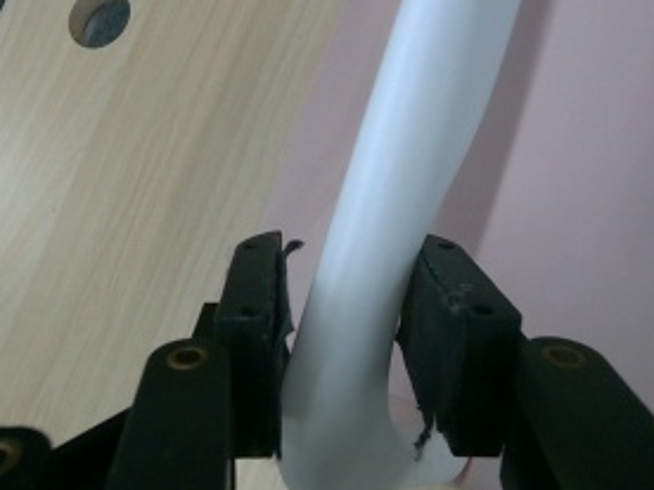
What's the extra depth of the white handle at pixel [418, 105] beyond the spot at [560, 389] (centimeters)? 2.3
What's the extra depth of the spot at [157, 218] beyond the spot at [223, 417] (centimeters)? 27.2
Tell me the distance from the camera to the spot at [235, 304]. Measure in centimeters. 8.0
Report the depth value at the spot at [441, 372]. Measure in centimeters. 8.3
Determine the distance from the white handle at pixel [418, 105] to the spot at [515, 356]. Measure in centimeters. 4.4
